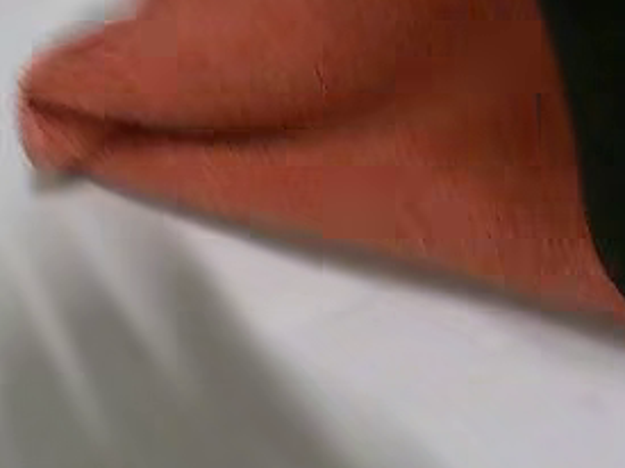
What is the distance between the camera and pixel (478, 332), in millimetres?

~215 mm

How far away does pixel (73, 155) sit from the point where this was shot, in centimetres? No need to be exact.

~31 cm

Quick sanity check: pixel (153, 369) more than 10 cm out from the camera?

Yes

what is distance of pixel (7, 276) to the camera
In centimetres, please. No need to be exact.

~27 cm

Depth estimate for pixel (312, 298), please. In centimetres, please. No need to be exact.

~24 cm

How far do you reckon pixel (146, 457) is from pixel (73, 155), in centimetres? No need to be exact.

~14 cm

